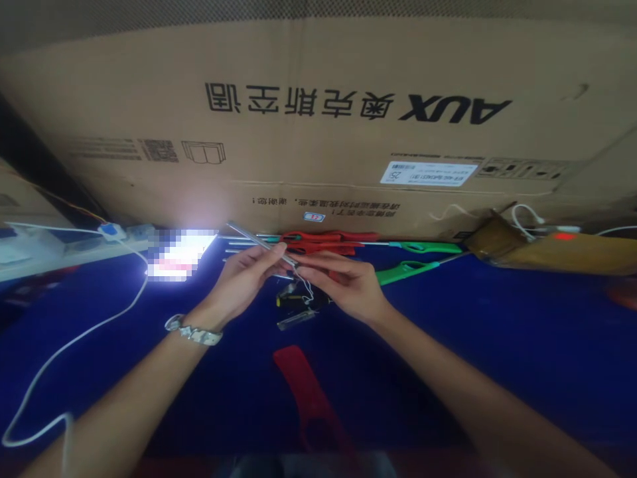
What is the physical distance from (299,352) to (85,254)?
41.4cm

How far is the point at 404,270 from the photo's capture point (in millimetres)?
436

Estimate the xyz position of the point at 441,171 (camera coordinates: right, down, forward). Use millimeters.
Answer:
(199, -148, 387)

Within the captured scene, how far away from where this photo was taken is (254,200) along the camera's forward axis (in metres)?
0.391

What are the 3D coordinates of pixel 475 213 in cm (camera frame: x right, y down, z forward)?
(31.7, -6.9, 49.2)

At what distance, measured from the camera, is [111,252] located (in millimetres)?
323

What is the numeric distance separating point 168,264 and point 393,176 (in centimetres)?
45.2

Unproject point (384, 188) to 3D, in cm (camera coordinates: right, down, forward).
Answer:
(11.6, -12.0, 40.3)

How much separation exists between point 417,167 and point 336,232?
0.212 m

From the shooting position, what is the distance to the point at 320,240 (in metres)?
0.449

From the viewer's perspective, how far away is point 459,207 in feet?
1.530

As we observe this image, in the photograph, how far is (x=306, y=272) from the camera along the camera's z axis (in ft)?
0.776

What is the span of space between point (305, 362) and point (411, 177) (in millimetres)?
399

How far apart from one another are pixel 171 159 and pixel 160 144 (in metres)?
0.028

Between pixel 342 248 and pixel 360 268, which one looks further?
pixel 342 248

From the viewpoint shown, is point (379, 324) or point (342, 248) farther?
point (342, 248)

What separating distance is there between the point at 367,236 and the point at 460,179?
20.6 centimetres

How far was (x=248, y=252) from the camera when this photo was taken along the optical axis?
0.865 ft

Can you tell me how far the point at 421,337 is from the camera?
25.1 cm

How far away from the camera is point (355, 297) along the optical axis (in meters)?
0.238
